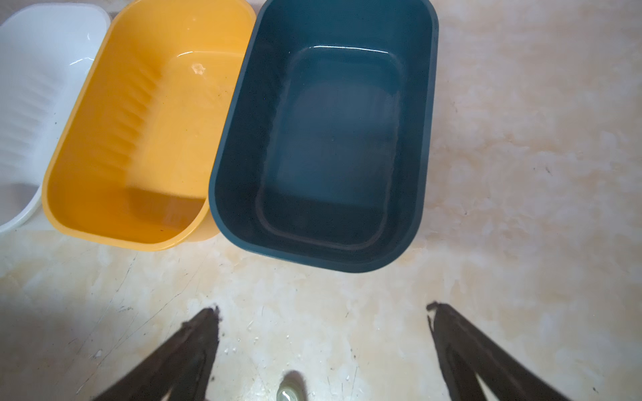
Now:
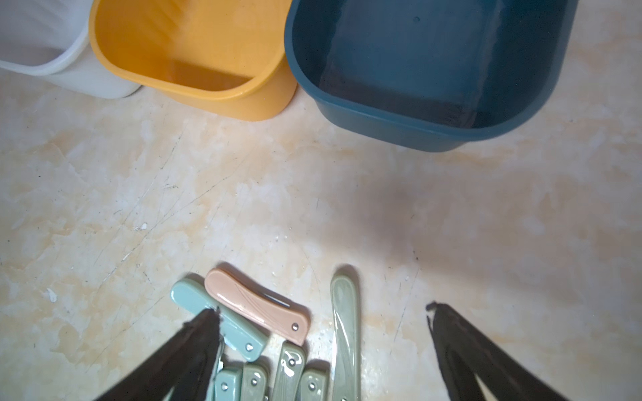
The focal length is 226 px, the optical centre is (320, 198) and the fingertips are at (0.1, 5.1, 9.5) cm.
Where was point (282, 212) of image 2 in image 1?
[230, 323]
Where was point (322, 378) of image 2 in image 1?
out of view
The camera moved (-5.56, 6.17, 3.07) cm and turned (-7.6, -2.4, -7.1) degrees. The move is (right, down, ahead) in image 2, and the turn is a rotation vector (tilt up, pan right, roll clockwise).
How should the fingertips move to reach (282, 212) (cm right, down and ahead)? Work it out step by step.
Same point in image 1: (230, 323)
Lens distortion: small, but non-square pixels can throw off triangulation
Depth by eye: about 20.8 cm
Right of the camera = (x - centre x) * depth / focal length = (282 - 320) * 20.8 / 226 = -3.5 cm
Down from the camera = (y - centre y) * depth / focal length = (212 - 198) * 20.8 / 226 = 1.3 cm
Offset = (right, down, depth) - fingertips = (-3.5, 1.3, 20.8) - (0.1, 5.1, 9.5) = (-3.6, -3.8, 11.3) cm
If I closed now, would that point be between the fingertips? no
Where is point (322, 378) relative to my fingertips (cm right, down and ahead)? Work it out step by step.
Same point in image 1: out of view, so can't triangulate
Depth by eye: about 17.9 cm
Right of the camera: about 0.2 cm
Down from the camera: about 13.4 cm
Offset = (right, down, depth) - fingertips = (0.2, 13.4, 17.9) - (0.1, 5.1, 9.5) = (0.1, 8.3, 8.4) cm
If I closed now, would that point be between the fingertips? no
